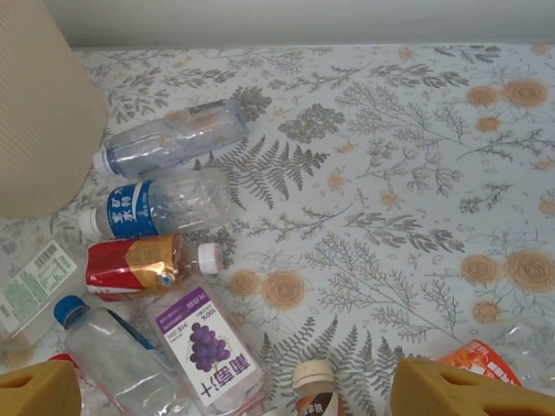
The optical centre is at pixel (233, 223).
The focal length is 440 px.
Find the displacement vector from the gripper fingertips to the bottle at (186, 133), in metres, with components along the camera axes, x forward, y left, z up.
(0.393, 0.053, 0.135)
